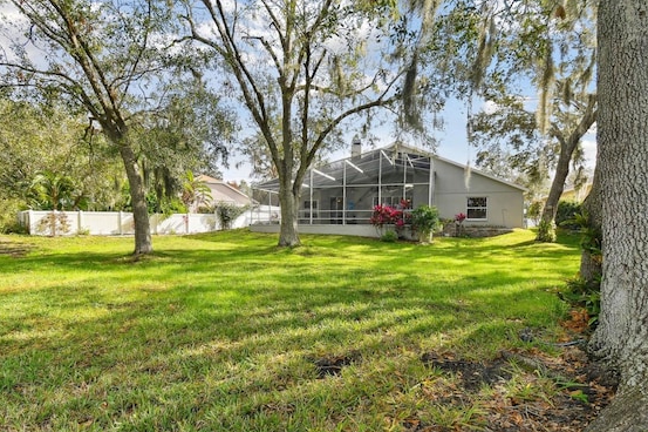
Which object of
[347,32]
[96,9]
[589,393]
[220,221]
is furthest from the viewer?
[220,221]

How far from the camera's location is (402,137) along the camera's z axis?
10003mm

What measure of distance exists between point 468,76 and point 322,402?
7.65m

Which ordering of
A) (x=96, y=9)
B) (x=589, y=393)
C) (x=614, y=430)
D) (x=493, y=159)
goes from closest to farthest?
(x=614, y=430), (x=589, y=393), (x=96, y=9), (x=493, y=159)

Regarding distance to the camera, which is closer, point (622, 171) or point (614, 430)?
point (614, 430)

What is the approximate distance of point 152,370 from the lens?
2.53 meters

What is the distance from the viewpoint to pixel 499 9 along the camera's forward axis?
595 cm

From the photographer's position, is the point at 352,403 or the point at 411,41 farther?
the point at 411,41

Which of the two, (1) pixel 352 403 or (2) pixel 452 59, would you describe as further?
(2) pixel 452 59

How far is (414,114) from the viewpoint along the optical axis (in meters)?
9.08

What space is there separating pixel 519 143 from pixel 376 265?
12.7m

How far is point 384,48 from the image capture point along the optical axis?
8.32 m

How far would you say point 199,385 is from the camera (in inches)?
90.5

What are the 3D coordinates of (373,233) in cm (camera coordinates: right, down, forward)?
(237, 83, 1596)

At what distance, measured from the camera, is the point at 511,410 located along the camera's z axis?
1990 millimetres

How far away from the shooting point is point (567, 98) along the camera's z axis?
34.8ft

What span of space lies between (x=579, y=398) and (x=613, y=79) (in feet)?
7.23

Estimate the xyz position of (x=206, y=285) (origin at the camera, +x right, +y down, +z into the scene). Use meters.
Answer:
(-1.94, 1.16, 5.48)

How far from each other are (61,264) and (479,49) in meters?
10.4

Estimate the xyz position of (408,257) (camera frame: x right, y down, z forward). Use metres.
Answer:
(2.40, 1.19, 9.44)

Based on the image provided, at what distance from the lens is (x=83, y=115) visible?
913 centimetres

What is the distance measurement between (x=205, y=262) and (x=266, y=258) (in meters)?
1.58

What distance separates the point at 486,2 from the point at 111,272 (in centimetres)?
850
